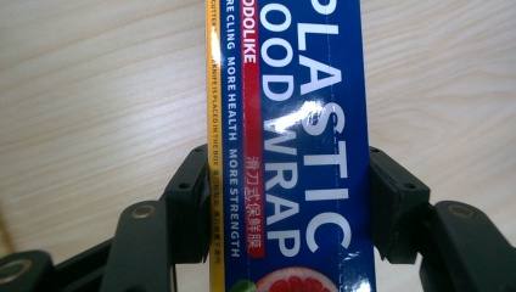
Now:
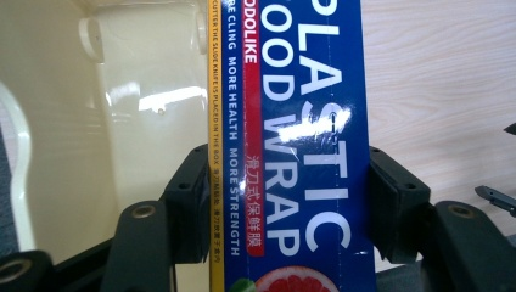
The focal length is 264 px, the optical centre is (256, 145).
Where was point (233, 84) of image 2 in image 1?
moved
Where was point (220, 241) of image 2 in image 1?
moved
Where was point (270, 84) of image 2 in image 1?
moved
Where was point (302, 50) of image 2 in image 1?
moved
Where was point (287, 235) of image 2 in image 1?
moved
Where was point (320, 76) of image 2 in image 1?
moved
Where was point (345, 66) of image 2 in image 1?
moved
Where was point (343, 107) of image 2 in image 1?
moved
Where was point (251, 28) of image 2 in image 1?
moved
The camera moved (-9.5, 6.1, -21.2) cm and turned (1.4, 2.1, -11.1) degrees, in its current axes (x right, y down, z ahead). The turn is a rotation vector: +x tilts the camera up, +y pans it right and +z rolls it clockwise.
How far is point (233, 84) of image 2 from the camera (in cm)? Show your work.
Same point in image 1: it moved, so can't triangulate
Depth ≈ 8.9 cm
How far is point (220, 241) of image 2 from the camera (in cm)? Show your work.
Same point in image 1: it moved, so can't triangulate
Depth ≈ 8.2 cm
